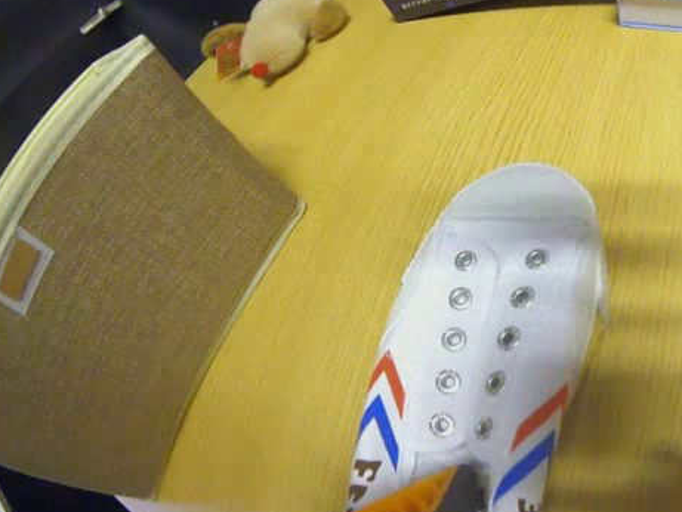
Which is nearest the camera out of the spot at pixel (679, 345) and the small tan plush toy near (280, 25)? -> Of the two, the spot at pixel (679, 345) and the small tan plush toy near (280, 25), the one nearest the camera is the spot at pixel (679, 345).
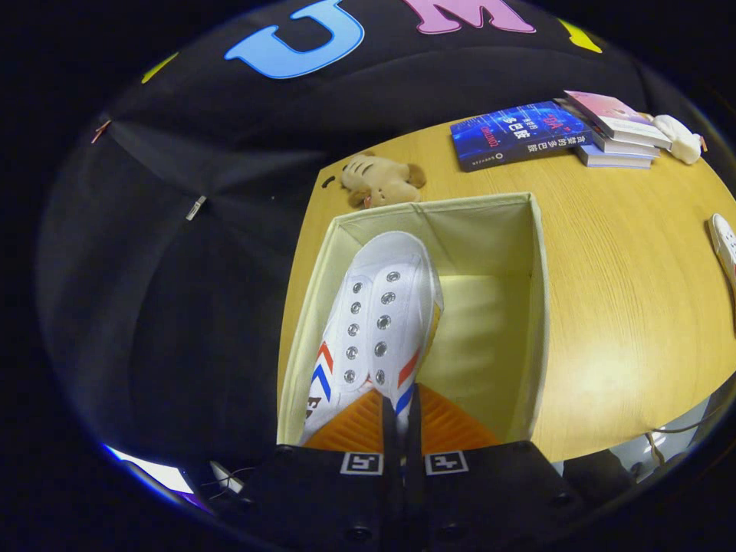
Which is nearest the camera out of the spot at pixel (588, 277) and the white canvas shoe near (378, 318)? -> Of the two, the spot at pixel (588, 277) and the white canvas shoe near (378, 318), the one nearest the camera is the white canvas shoe near (378, 318).
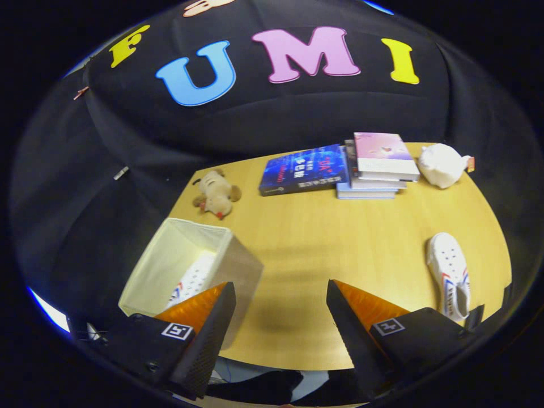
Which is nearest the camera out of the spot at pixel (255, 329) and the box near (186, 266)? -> Of the two, the spot at pixel (255, 329) and the box near (186, 266), the one nearest the camera is the spot at pixel (255, 329).
